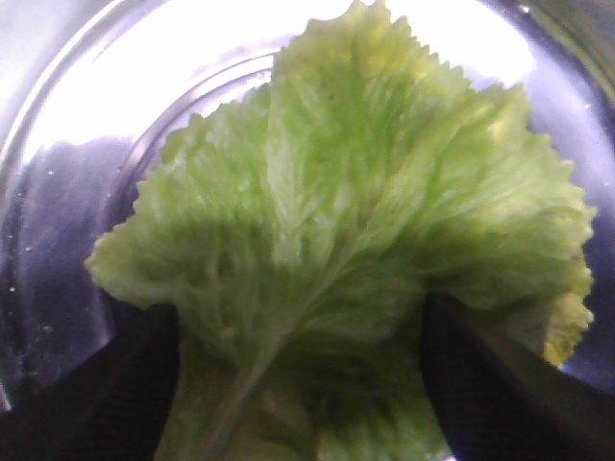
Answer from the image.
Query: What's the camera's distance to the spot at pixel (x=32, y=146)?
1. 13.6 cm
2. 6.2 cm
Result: 1.
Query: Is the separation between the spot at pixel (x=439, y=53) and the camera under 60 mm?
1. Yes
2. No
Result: 2.
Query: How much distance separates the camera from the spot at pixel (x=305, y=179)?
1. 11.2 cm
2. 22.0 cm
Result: 1.
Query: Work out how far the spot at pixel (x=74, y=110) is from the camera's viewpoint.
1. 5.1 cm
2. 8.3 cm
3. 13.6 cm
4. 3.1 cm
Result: 3.
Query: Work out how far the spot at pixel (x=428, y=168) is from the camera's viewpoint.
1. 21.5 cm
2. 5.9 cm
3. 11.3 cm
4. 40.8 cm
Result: 3.
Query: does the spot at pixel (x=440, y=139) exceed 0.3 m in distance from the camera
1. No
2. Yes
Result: 1.
